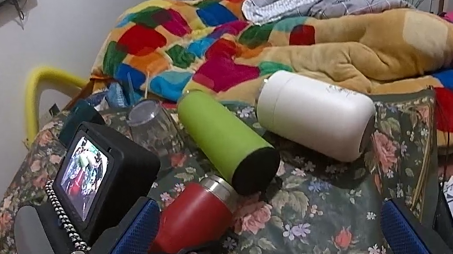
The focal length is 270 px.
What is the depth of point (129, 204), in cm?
13.7
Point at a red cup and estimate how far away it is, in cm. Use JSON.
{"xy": [193, 217], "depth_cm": 23.7}
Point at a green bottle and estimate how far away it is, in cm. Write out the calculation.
Position in the image: (227, 139)
Opposite edges: (209, 161), (243, 121)
Span in pixels = √((243 − 209)² + (161 − 121)²) = 52 px
True span ≈ 6.3 cm
Distance = focal length × true span / span in pixels = 270 × 6.3 / 52 = 32.7 cm
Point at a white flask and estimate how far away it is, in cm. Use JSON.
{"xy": [315, 113], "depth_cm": 29.8}
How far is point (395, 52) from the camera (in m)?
0.595
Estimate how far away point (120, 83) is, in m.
0.730
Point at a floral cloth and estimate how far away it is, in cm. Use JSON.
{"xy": [319, 252], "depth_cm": 25.1}
